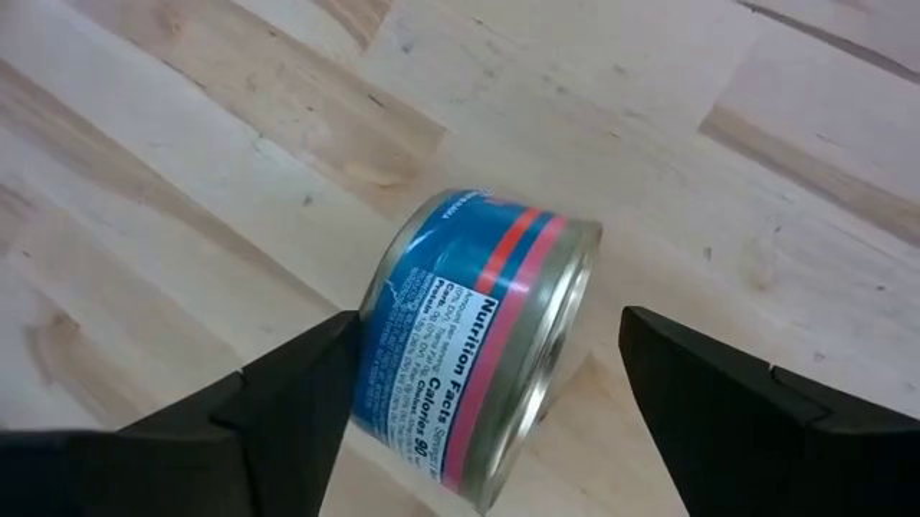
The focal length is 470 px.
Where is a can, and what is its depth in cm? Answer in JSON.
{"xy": [479, 343], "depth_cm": 9.9}
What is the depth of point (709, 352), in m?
0.080
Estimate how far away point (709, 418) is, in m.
0.076
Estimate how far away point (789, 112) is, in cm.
15.6
